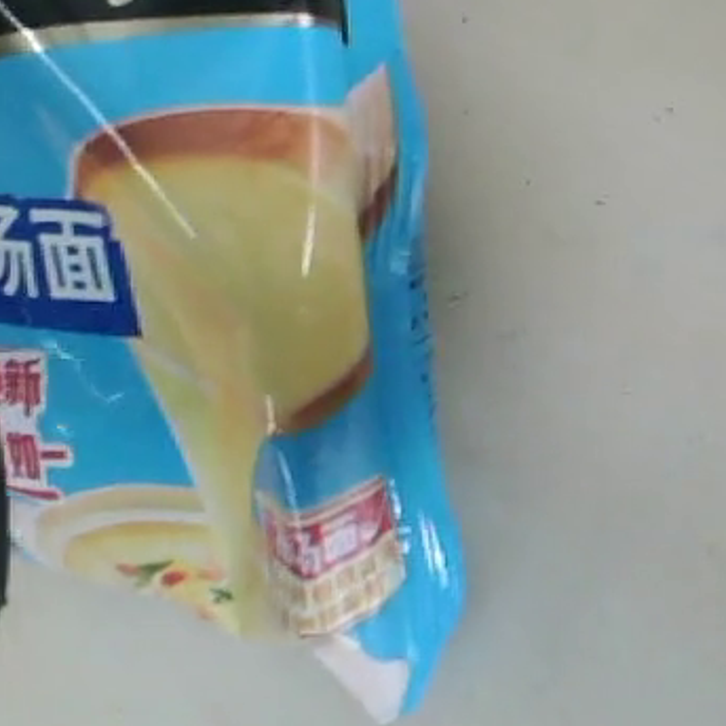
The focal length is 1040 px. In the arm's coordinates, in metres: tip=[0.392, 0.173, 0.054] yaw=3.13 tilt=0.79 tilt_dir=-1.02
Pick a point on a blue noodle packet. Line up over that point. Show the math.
Blue noodle packet: pixel (142, 237)
Going straight down, the gripper lands at: (558, 504)
Error right in the picture ≈ -0.039 m
Error up in the picture ≈ 0.035 m
Picture right, in the arm's axes = (cos(yaw), sin(yaw)) = (cos(3.13), sin(3.13)) = (-1.000, 0.012)
Picture up, in the arm's axes = (-sin(yaw), cos(yaw)) = (-0.012, -1.000)
Move = error right × picture right + error up × picture up = -0.039 × (-1.000, 0.012) + 0.035 × (-0.012, -1.000) = (0.039, -0.035) m
Target = tip + move = (0.392, 0.173) + (0.039, -0.035) = (0.431, 0.138) m
Distance to move = √(0.039² + (-0.035)²) = 0.052 m
Already lined up (within 0.02 m)? 0.052 ≥ 0.02, so no
